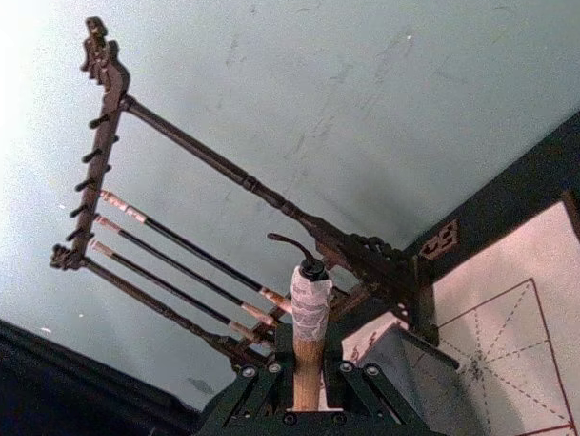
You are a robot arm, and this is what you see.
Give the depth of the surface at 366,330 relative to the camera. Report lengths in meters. 0.431 m
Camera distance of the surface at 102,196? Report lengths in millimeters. 365 mm
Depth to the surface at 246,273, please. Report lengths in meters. 0.587 m
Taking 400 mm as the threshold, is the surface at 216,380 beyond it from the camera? yes
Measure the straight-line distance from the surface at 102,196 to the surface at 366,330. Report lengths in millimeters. 317 mm
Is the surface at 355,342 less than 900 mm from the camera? yes
